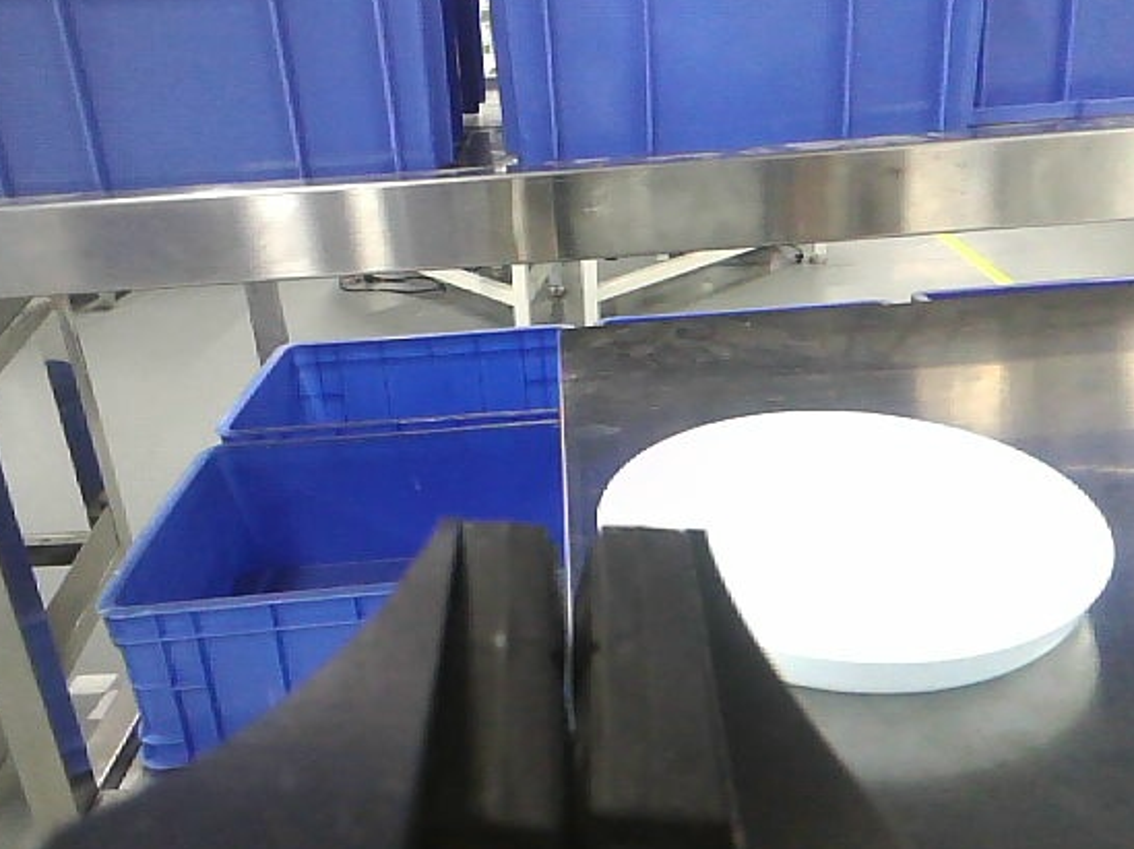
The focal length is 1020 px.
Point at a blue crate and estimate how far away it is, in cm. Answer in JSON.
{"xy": [281, 540], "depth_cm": 117.9}
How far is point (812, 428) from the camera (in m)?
0.471
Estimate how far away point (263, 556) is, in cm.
118.2
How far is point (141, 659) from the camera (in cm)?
86.9
